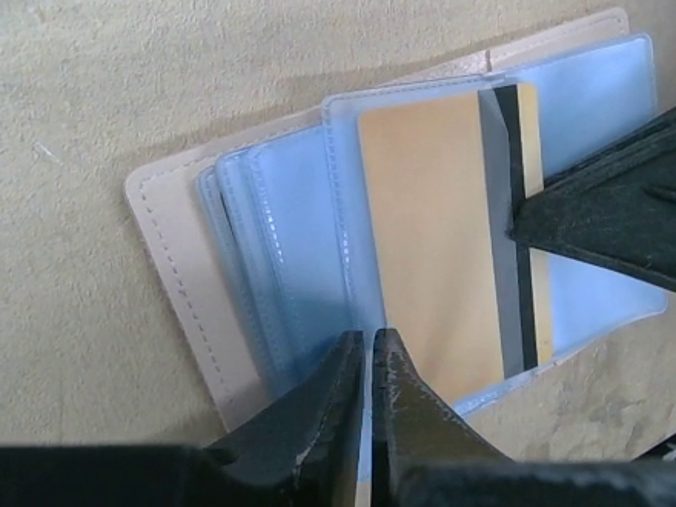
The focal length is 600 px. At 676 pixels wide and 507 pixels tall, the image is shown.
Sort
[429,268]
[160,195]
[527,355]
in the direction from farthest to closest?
[527,355] → [429,268] → [160,195]

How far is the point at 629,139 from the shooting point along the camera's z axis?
15.7 cm

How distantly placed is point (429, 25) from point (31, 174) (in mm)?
102

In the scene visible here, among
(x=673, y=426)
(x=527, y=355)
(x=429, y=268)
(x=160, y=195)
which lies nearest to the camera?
(x=160, y=195)

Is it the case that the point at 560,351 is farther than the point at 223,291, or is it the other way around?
the point at 560,351

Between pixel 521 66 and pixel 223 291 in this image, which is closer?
pixel 223 291

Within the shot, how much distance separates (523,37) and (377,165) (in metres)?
0.066

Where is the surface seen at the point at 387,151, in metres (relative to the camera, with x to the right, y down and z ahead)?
(0.013, -0.025, 0.148)

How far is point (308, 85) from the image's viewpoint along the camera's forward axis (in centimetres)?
14.7

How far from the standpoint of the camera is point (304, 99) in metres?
0.148

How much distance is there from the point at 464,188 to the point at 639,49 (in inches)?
3.29

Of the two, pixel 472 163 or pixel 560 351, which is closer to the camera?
pixel 472 163

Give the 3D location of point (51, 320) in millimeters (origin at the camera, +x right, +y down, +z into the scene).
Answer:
(-61, 14, 134)

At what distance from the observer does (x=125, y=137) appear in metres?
0.133

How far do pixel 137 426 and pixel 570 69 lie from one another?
0.500 ft

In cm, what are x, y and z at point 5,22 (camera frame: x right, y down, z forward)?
(-6.4, -4.5, 12.1)

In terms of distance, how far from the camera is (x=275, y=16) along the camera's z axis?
0.464ft

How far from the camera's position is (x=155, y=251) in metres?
0.140

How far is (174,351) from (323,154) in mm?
58

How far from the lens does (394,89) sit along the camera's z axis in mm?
154

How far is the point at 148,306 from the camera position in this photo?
0.464 ft

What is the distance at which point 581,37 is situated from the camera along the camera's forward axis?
18.0 cm

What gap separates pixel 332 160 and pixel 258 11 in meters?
0.038
